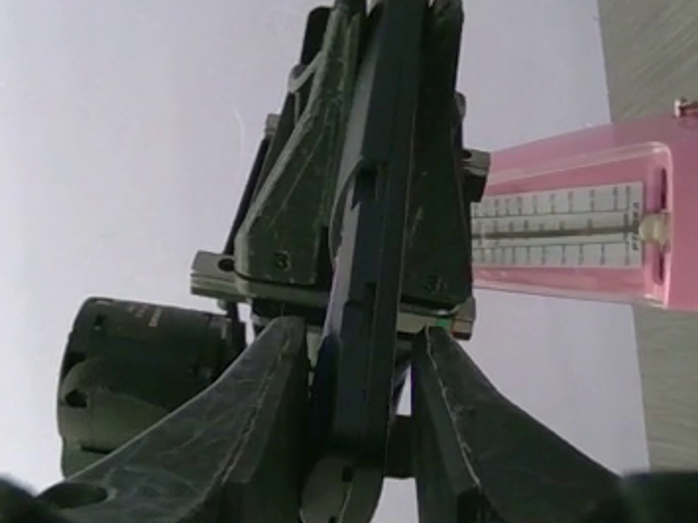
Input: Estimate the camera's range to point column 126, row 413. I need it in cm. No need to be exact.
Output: 30 centimeters
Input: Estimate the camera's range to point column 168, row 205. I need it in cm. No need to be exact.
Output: 73 centimeters
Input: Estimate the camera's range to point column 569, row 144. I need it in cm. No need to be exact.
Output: 44 centimeters
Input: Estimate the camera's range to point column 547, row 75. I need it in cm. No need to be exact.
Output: 74 centimeters
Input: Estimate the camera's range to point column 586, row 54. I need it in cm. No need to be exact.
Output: 74 centimeters
